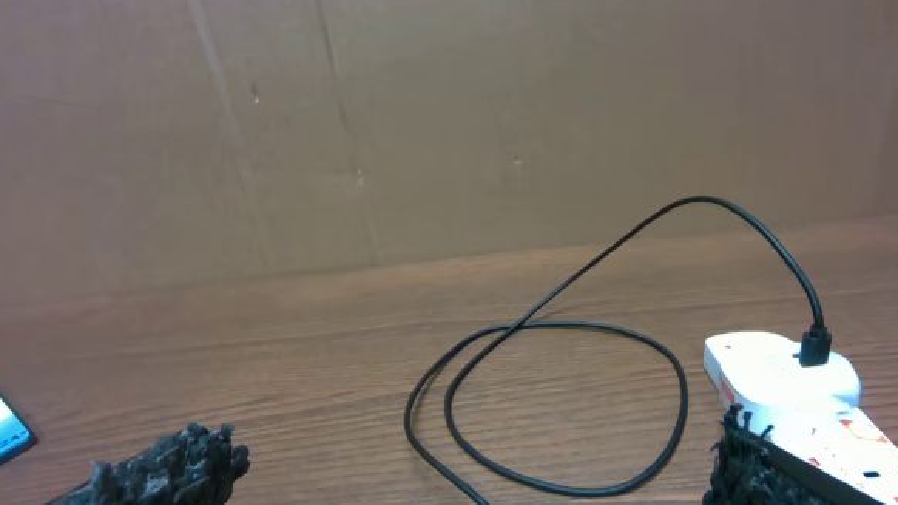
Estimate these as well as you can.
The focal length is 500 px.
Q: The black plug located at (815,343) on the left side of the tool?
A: No
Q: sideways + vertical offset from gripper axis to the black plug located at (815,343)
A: It's 19.0 centimetres right and 8.3 centimetres down.
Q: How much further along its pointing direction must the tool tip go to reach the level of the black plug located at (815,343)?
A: 16.7 centimetres or so.
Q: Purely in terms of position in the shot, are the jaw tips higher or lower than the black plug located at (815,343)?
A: The jaw tips are lower in the shot.
